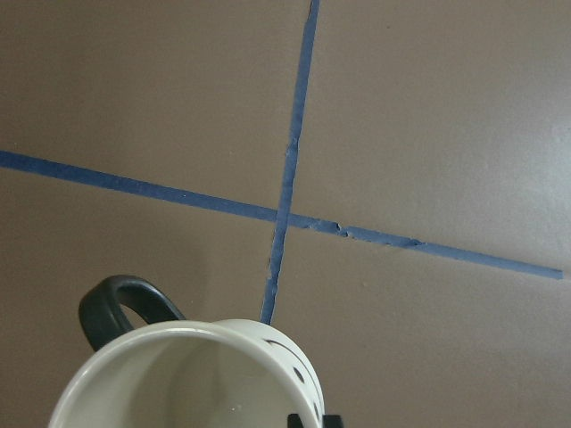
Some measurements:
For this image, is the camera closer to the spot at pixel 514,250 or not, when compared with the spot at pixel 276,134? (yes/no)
no
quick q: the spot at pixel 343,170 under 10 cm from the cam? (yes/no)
no
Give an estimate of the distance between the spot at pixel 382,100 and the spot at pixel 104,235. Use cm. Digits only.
24.3
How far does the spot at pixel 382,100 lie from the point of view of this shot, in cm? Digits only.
35.2
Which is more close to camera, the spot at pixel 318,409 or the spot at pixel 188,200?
spot at pixel 318,409
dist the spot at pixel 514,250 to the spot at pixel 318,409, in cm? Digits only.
31.2
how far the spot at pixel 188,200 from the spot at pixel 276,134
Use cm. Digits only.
8.3
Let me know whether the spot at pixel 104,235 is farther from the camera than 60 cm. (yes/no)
no
